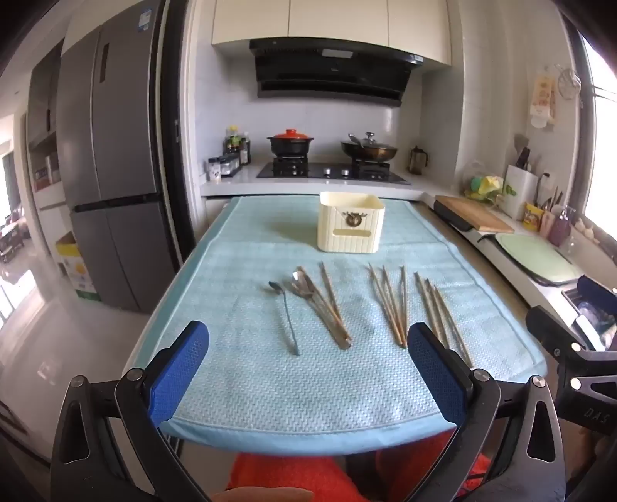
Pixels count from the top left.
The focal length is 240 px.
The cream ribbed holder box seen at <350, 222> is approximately sixteen centimetres in width.
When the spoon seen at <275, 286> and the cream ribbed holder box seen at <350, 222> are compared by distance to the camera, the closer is the spoon.
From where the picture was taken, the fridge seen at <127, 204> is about ninety-two centimetres away.
